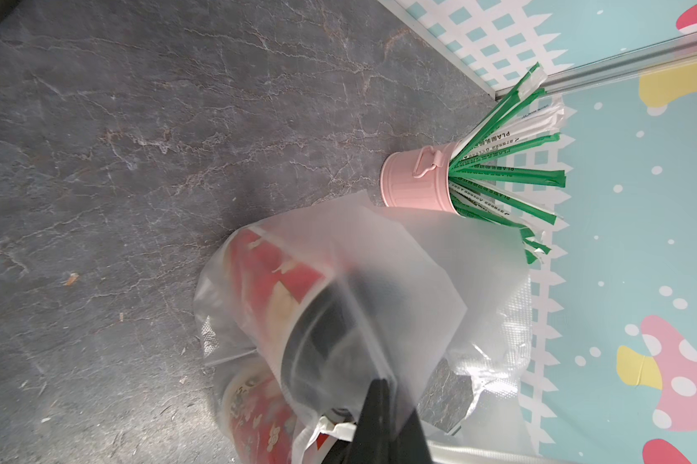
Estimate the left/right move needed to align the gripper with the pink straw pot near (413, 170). Right: 1.4 inches
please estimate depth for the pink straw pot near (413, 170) 14.2 inches
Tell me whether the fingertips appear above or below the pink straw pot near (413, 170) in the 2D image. Below
